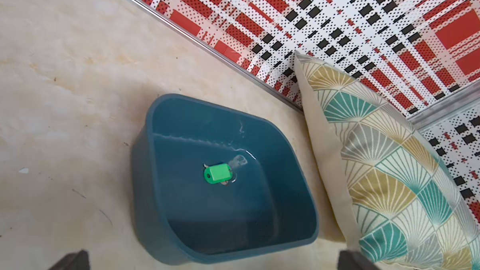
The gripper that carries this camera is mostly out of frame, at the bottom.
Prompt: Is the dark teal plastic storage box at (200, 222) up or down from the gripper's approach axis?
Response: down

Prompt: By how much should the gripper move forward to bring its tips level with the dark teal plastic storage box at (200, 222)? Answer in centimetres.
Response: ~16.4 cm

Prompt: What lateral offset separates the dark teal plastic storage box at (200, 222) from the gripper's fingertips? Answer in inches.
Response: left: 0.5 in

